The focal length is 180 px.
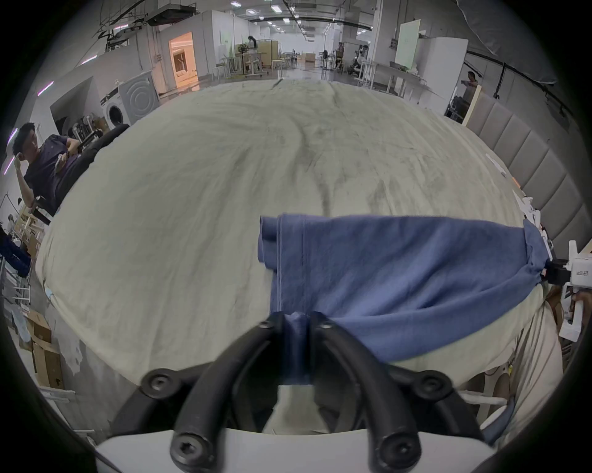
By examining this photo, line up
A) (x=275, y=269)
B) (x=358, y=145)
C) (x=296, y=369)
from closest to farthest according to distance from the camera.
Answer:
(x=296, y=369)
(x=275, y=269)
(x=358, y=145)

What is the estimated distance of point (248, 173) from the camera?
0.20 m

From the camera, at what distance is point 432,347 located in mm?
107

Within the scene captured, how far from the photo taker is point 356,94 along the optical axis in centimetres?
51.1

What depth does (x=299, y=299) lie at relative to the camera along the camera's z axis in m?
0.13

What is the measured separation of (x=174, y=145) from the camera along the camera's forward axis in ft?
0.85

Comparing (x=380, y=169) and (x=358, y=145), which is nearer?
(x=380, y=169)

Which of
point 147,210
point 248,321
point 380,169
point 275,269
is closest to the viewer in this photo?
point 248,321

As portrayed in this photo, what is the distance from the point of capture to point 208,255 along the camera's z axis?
0.471 ft

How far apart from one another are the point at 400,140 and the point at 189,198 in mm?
394

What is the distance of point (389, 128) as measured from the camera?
32.0 centimetres

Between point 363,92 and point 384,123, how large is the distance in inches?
17.90

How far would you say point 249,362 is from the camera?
5.8cm

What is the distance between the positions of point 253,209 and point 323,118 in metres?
0.28

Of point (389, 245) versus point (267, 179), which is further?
point (267, 179)

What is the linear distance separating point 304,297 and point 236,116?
15.69 inches

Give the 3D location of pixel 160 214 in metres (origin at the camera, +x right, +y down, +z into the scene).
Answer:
(-0.162, -0.027, 0.168)

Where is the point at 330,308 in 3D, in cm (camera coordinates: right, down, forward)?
(2.7, 5.6, 12.9)

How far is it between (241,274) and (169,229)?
0.333 feet

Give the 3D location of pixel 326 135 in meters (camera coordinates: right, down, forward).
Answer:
(0.052, -0.176, 0.266)

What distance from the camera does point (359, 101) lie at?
44.1 cm

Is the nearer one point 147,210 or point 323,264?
point 323,264

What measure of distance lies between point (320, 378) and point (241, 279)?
0.09 m
